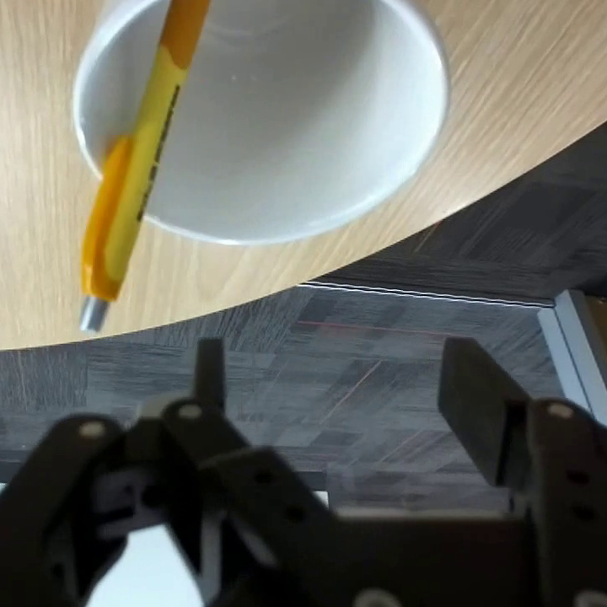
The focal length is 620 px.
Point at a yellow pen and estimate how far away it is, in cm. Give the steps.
Pixel: (151, 143)
Opposite edges: (108, 153), (156, 168)
Size in pixels = √((156 - 108)² + (168 - 153)²) = 50 px
Real size ≈ 1.3 cm
Distance = focal length · real size / size in pixels = 620 · 1.3 / 50 = 16.1 cm
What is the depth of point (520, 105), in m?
0.270
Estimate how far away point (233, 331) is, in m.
1.864
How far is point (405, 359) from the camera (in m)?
2.050
